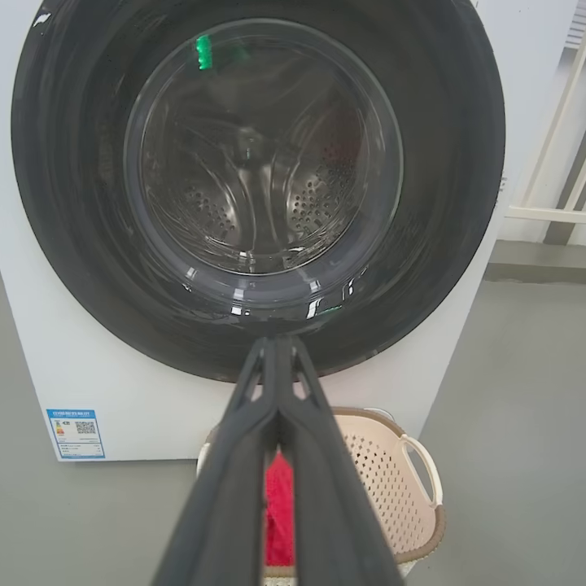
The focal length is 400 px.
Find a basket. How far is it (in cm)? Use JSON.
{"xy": [408, 511], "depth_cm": 56.4}
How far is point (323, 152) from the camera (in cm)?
46.2
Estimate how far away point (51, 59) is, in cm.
35.2
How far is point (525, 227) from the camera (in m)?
1.71
